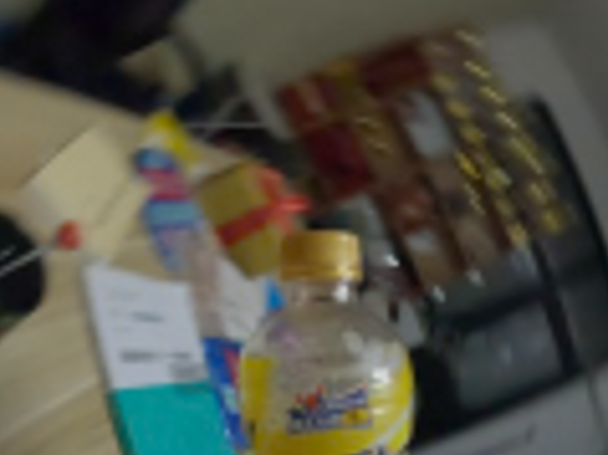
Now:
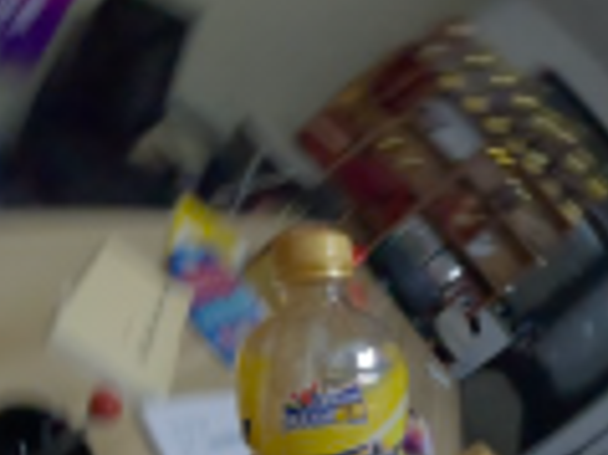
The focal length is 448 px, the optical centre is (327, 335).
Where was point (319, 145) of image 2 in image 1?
[298, 105]
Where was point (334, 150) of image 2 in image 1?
[310, 113]
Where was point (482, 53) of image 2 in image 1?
[481, 66]
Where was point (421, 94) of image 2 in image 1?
[409, 86]
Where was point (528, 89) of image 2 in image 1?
[514, 111]
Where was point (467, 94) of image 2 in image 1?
[454, 98]
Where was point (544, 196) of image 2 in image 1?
[496, 214]
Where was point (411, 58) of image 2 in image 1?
[412, 50]
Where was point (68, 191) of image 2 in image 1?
[56, 81]
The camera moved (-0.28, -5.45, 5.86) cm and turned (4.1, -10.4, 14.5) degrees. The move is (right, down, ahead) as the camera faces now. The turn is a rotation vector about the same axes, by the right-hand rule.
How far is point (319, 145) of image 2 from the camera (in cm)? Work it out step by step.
In image 1: (298, 105)
Lens distortion: too large to triangulate
Depth ≈ 311.2 cm
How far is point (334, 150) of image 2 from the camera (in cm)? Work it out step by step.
In image 1: (310, 113)
Lens distortion: too large to triangulate
Depth ≈ 309.7 cm
